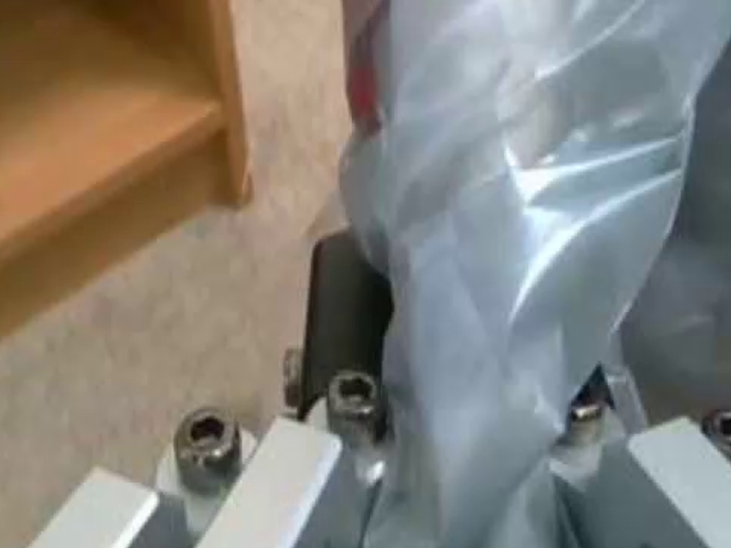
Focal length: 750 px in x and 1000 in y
Operator: At what distance from the camera does pixel (99, 195) appear (m)? Tell me briefly.
Robot: The z-distance from the camera to pixel (99, 195) is 0.428 m.
Operator: At what distance from the camera does pixel (130, 186) appear (m)? Tell me briefly.
Robot: The z-distance from the camera to pixel (130, 186) is 0.446 m.
Operator: At what distance from the camera does pixel (93, 411) appear (m)? Tell me briefly.
Robot: The z-distance from the camera to pixel (93, 411) is 0.431 m.
Operator: At what distance from the camera does pixel (125, 279) appear (m)? Tell me briefly.
Robot: The z-distance from the camera to pixel (125, 279) is 0.470 m.
Operator: At what distance from the camera does pixel (227, 127) appear (m)? Tell me briefly.
Robot: The z-distance from the camera to pixel (227, 127) is 0.461 m.
Operator: At what distance from the camera does pixel (344, 291) appear (m)? Tell me briefly.
Robot: The z-distance from the camera to pixel (344, 291) is 0.124 m.
Operator: How far away does pixel (172, 268) sit from the point where this was shot (m)? Tell me briefly.
Robot: Along the camera's viewing axis, pixel (172, 268) is 0.476 m out.
Operator: How far apart are pixel (125, 279) and pixel (99, 195) in real space, point to point (m)? Tell me briefly.
Robot: Between pixel (125, 279) and pixel (99, 195), the distance is 0.056 m.
